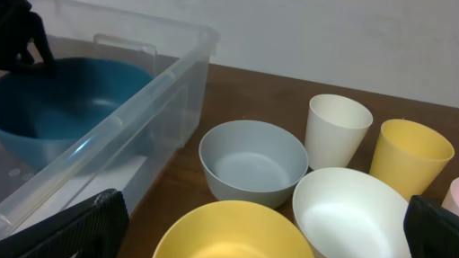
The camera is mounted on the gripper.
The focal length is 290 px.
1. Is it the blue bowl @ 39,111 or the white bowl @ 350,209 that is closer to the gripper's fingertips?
white bowl
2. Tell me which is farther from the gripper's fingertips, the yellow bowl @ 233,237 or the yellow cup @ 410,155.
yellow cup
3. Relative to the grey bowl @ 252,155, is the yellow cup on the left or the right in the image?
right
